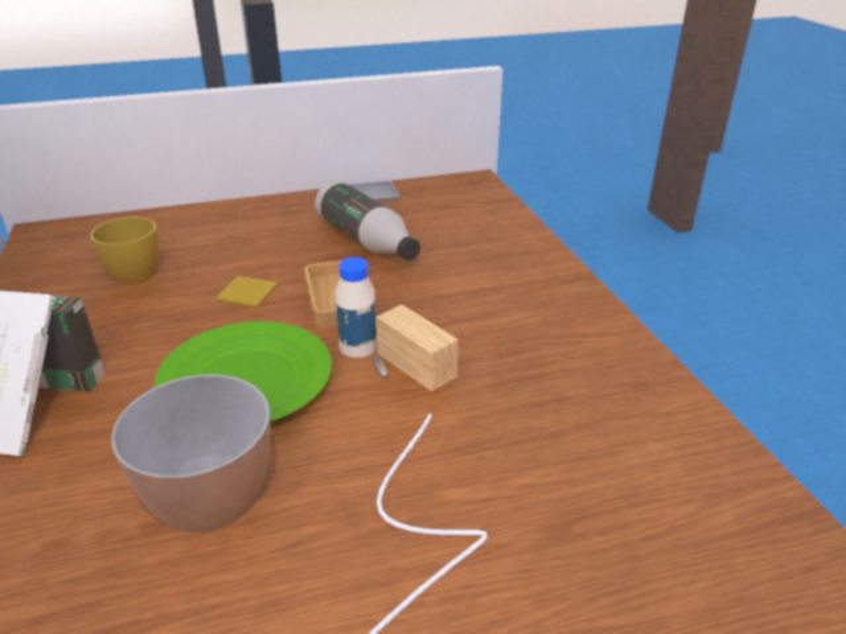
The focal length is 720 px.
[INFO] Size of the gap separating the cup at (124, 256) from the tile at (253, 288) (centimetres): 10.3 centimeters
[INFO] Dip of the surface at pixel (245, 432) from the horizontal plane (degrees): 75 deg
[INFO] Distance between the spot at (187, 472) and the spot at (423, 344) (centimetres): 25.7 centimeters
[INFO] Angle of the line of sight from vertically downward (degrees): 56 deg
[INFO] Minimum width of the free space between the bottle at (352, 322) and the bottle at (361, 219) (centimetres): 14.9 centimeters
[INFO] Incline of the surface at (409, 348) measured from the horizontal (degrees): 89 deg
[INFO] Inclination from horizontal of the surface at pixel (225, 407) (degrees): 80 deg
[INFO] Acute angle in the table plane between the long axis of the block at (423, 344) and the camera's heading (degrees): 42 deg
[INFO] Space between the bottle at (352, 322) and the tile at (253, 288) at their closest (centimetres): 13.2 centimeters
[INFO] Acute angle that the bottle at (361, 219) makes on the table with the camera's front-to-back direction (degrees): 37 deg
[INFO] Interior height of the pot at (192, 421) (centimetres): 8.1 centimeters
